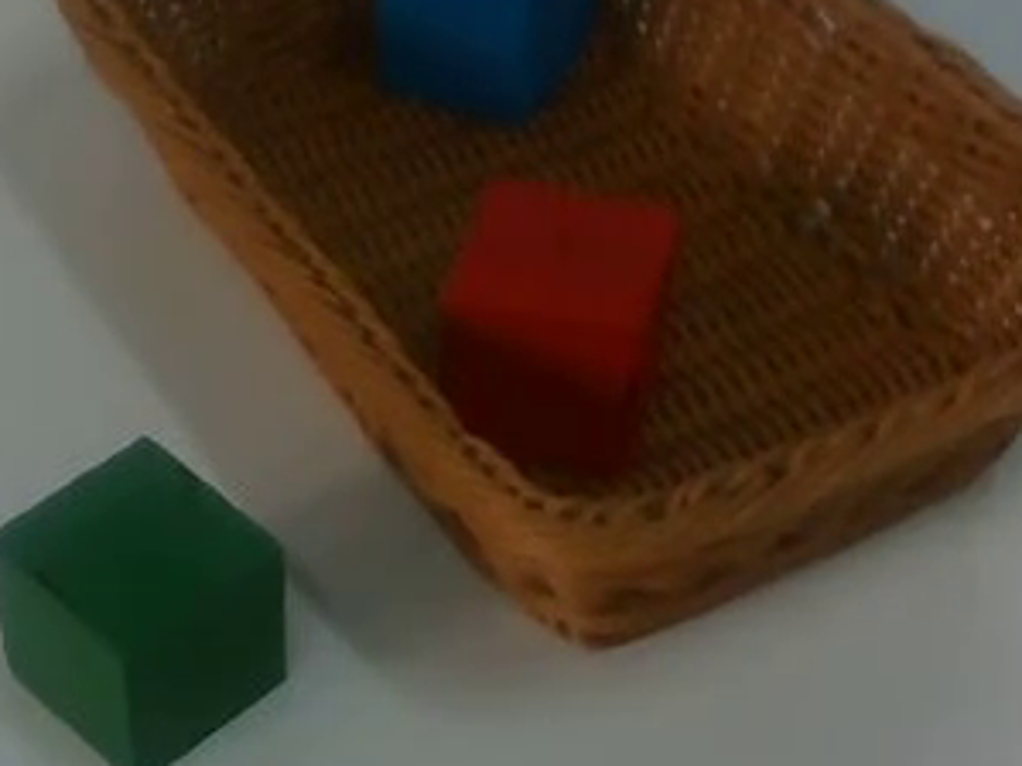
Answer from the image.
### If crop_x is updated from the green cube at (135, 583)'s center x to the red cube at (558, 285)'s center x, does the crop move toward the left or right?
right

### If this photo is mirrored horizontally, which side of the red cube at (558, 285) will the green cube at (135, 583) be on, right or left?
right

### To drag a selection box from the center of the red cube at (558, 285) to the center of the green cube at (135, 583) in top-origin pixel coordinates, would the y displacement be positive or negative?
positive

